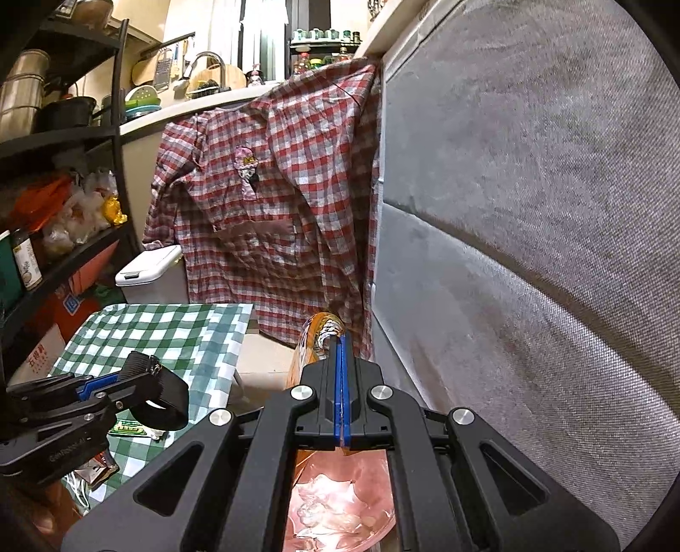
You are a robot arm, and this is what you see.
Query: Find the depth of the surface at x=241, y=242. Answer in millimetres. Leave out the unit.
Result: 737
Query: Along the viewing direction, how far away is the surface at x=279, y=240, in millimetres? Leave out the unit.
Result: 658
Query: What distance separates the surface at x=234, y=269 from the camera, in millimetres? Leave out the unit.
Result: 841
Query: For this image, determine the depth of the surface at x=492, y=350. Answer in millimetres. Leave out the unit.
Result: 148
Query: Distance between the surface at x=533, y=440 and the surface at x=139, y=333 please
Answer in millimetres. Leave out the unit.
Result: 623
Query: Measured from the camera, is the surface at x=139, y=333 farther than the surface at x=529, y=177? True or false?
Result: true
